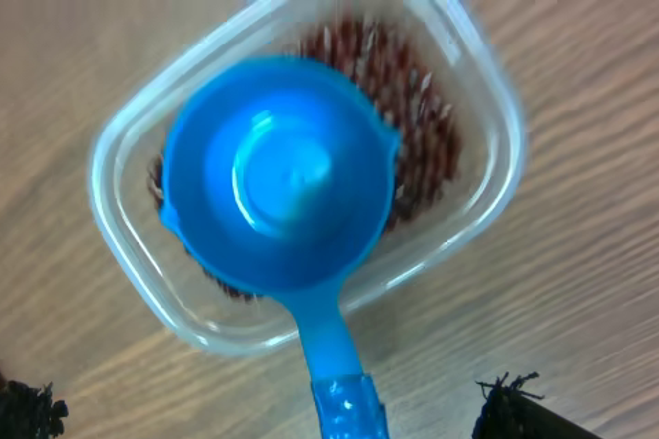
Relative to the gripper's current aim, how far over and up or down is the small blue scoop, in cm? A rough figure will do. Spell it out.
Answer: One centimetre right; three centimetres up.
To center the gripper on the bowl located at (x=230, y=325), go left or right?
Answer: Left.
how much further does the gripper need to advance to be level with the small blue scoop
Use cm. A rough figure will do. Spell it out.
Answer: Twelve centimetres.
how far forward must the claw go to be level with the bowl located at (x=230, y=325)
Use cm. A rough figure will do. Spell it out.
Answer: Nine centimetres.
